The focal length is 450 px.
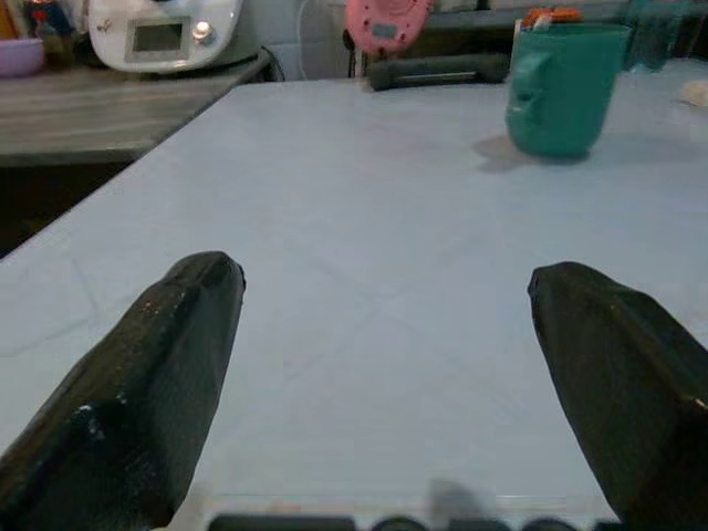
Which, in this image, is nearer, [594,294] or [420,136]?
[594,294]

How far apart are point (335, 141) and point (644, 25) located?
1.708 feet

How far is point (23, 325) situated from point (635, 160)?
1.434 feet

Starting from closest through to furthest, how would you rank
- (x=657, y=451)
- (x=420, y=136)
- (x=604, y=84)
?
(x=657, y=451), (x=604, y=84), (x=420, y=136)

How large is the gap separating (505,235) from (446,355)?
116mm

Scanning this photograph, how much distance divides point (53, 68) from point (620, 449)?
1322mm

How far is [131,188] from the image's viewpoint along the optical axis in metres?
0.383

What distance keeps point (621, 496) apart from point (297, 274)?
0.650 feet

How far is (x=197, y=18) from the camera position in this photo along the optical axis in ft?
2.682

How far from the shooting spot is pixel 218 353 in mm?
86

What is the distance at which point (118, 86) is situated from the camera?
2.640 feet

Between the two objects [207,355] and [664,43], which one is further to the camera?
[664,43]

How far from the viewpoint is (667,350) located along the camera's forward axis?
0.210ft

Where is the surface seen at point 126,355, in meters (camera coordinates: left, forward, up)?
(0.031, 0.062, -0.013)

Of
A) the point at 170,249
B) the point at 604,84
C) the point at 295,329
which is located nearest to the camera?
the point at 295,329

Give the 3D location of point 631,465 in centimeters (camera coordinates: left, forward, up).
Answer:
(-4.2, 6.8, -3.0)

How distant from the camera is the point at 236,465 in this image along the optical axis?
15.4 centimetres

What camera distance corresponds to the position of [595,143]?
41.1cm

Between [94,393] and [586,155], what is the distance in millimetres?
418

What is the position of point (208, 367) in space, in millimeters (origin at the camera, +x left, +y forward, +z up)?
(26, 80, -19)

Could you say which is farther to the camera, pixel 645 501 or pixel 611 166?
pixel 611 166

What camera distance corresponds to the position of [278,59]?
3.646 ft

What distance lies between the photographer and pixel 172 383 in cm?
6.5
